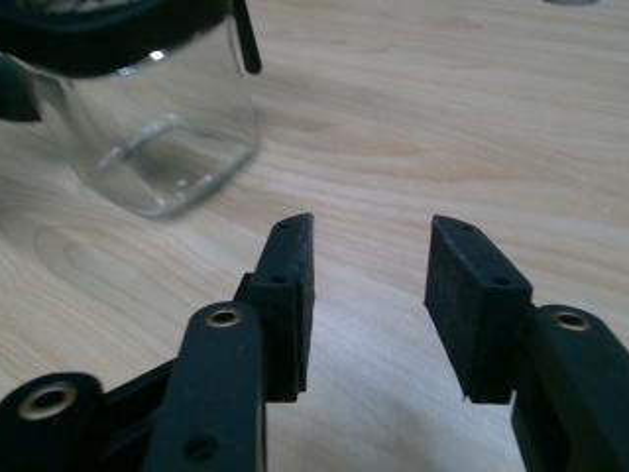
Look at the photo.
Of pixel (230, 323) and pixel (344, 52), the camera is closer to pixel (230, 323).
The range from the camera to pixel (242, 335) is 6.7 cm.
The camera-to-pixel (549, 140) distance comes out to 20.8 cm.
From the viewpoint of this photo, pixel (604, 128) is 21.0 cm away.
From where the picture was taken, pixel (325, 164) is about 21.2 cm away.
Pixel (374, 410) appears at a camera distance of 13.0 cm.
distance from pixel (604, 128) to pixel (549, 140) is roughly 3.2 cm
